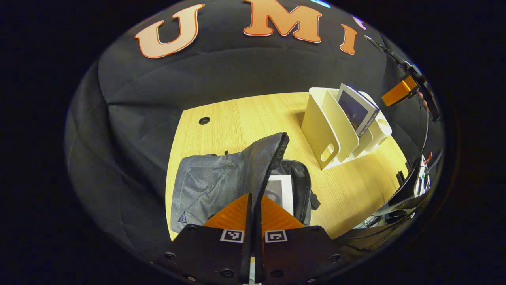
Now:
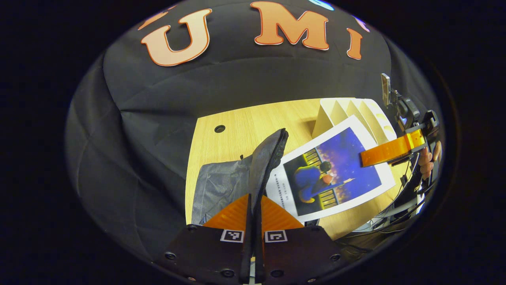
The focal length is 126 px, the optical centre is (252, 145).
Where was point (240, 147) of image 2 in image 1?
[224, 138]
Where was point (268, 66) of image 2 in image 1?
[256, 56]
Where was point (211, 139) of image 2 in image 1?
[194, 132]
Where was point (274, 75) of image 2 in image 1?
[263, 66]
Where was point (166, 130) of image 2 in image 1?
[151, 123]
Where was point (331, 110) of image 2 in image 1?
[322, 100]
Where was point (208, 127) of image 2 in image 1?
[193, 119]
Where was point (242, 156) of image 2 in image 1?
[228, 151]
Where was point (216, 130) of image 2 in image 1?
[201, 122]
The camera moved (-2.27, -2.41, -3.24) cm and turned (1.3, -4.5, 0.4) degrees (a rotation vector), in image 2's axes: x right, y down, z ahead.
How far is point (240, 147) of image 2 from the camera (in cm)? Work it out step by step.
In image 1: (224, 138)
Lens distortion: small
Without the rotation = (224, 138) rotated by (-1.3, 4.5, -0.4) degrees = (234, 141)
Disparity in x = 234 - 240 = -6 px, too small to triangulate
Depth ~ 52.6 cm
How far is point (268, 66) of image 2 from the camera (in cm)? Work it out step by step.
In image 1: (256, 56)
Lens distortion: too large to triangulate
Depth ~ 46.6 cm
